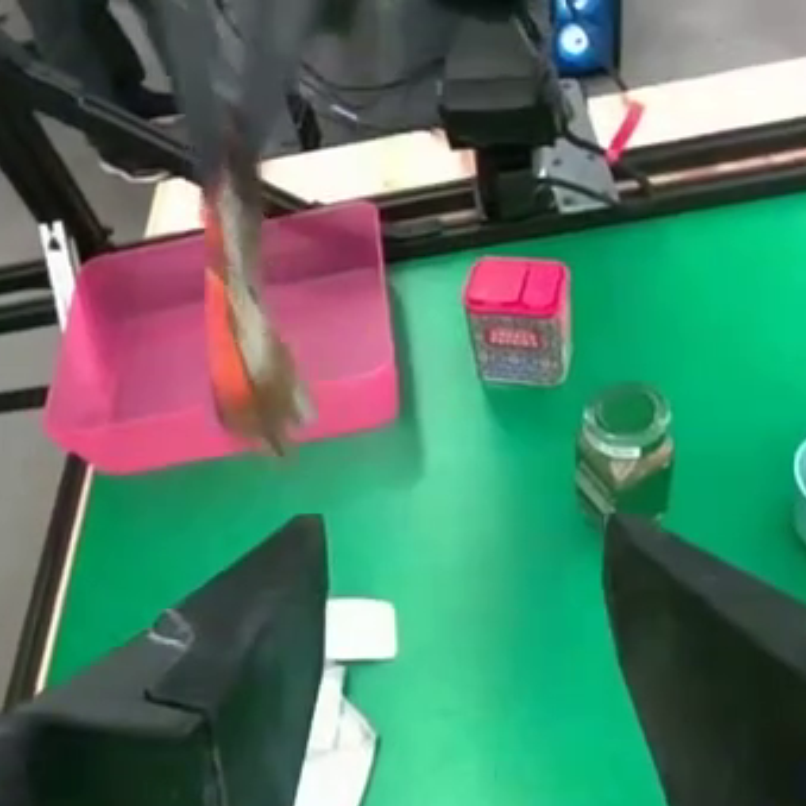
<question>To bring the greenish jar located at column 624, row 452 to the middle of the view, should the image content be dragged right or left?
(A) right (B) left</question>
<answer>B</answer>
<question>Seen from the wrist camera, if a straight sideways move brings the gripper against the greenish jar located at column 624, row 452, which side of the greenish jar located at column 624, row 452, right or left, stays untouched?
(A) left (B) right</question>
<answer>B</answer>
